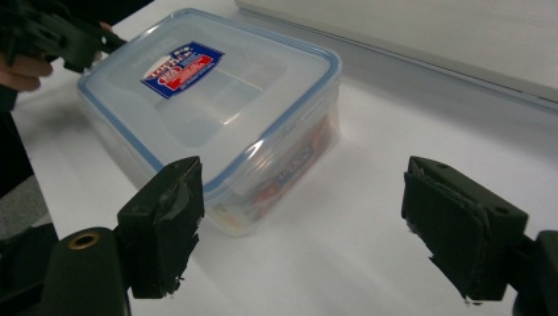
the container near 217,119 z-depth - 16.1 centimetres
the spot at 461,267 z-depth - 7.2 centimetres
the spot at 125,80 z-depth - 20.7 centimetres
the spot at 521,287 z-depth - 6.3 centimetres
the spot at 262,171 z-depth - 15.1 centimetres
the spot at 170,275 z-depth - 7.1 centimetres
